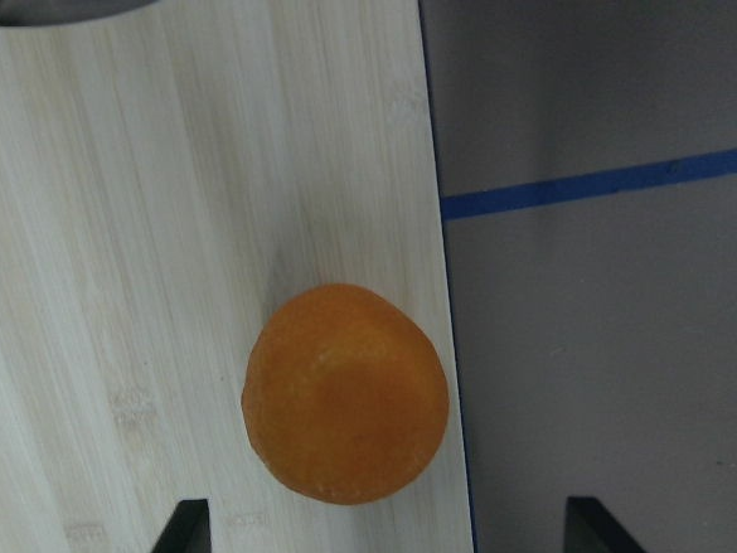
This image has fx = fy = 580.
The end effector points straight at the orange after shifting 1 centimeter left and 3 centimeters up.
